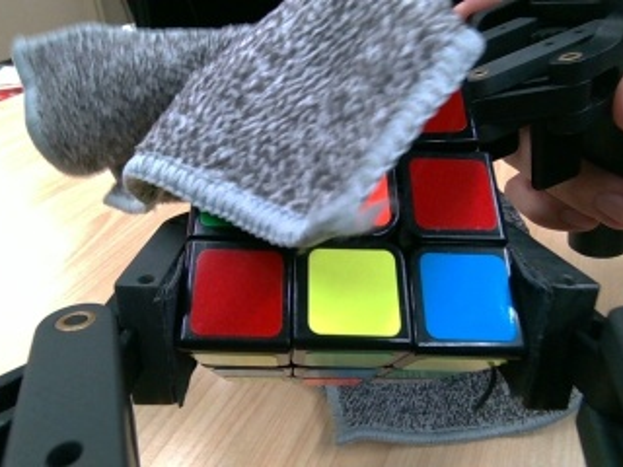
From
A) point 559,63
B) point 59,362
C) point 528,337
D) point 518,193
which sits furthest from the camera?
point 518,193

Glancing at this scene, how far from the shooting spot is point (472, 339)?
0.080 meters

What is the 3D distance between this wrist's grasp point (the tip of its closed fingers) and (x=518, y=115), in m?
0.074

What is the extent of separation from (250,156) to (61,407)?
63 mm

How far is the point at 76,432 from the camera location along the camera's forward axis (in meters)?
0.048

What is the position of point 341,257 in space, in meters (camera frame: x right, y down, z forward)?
(0.006, 0.005, 0.084)

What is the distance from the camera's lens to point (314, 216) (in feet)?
0.287

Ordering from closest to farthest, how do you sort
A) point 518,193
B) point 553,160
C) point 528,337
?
point 528,337 < point 553,160 < point 518,193

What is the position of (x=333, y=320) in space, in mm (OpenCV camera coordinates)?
(4, 16, 79)

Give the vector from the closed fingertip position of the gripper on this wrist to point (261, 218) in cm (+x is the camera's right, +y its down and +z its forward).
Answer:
(-1.5, -0.5, -2.1)

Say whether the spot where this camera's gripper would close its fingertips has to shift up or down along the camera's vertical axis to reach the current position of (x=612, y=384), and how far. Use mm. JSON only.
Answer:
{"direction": "down", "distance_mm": 21}

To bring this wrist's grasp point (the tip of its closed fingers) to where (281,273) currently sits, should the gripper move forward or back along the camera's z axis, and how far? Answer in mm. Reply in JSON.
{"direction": "back", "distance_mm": 29}

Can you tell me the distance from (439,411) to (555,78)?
147mm

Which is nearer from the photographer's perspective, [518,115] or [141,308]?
[141,308]

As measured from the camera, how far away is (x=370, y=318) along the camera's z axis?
0.261 feet

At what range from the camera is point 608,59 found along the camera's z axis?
0.120 metres

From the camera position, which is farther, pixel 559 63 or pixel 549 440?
pixel 549 440

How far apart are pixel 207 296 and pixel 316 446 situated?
0.437ft

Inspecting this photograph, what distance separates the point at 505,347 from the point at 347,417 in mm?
132

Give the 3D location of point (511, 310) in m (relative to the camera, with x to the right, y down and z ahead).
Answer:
(0.038, 0.015, 0.083)

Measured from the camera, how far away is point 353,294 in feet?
0.266

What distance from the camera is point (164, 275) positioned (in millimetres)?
77

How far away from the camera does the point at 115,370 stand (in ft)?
0.193

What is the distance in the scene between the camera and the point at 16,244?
267 millimetres

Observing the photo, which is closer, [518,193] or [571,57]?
[571,57]

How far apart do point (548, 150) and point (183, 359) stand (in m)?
0.132
